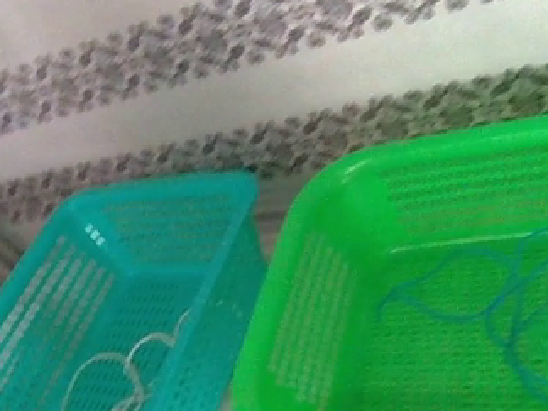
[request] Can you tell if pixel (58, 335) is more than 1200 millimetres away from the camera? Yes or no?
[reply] No.
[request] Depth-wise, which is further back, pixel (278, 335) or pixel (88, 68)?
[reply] pixel (88, 68)
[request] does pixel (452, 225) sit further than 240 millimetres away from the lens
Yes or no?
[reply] Yes.
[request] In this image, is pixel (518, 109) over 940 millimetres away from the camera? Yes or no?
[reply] No.
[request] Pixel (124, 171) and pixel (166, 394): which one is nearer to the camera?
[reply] pixel (166, 394)
